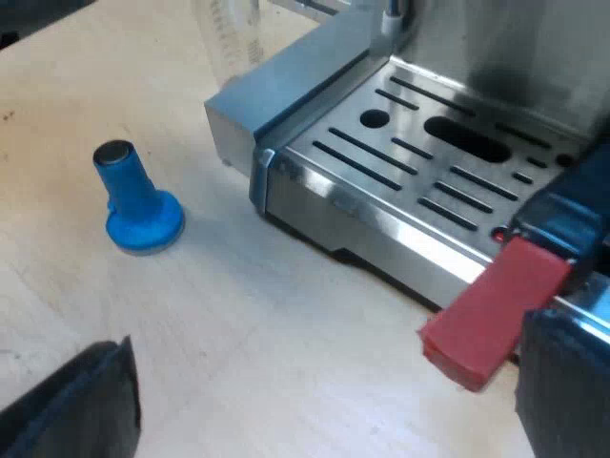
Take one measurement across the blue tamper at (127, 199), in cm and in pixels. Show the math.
Physical size ≈ 7.3 cm
Opposite edges: (93, 156), (165, 246)
Size in the image = √((165 − 93)² + (246 − 156)²) = 115 px
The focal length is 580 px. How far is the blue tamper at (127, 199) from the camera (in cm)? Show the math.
Depth = focal length × physical size ÷ size in the image = 580 × 7.3 ÷ 115 = 36.8 cm
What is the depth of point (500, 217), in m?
0.311
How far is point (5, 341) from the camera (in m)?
0.353
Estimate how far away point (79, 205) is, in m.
0.421
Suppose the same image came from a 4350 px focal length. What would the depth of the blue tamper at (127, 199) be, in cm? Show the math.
Depth = focal length × physical size ÷ size in the image = 4350 × 7.3 ÷ 115 = 276.1 cm
